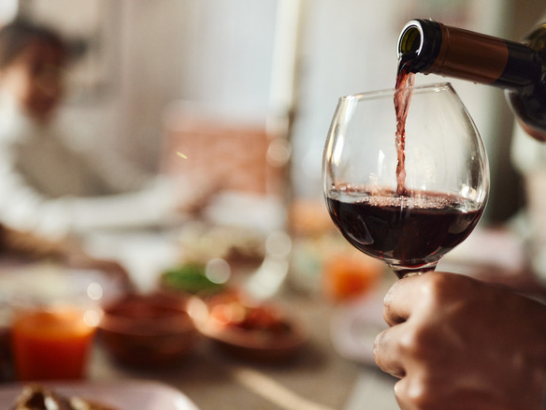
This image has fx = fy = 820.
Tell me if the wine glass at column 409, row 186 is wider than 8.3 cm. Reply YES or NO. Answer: YES
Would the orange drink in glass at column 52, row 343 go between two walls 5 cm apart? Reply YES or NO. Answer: NO
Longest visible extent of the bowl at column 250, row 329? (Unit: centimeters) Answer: Roughly 12.1 cm at its longest.
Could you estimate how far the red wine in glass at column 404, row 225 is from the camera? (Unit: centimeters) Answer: 54.0 cm.
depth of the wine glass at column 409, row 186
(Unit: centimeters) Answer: 53.2 cm from the camera.
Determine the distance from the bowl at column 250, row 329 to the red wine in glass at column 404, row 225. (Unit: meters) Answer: approx 0.345 m
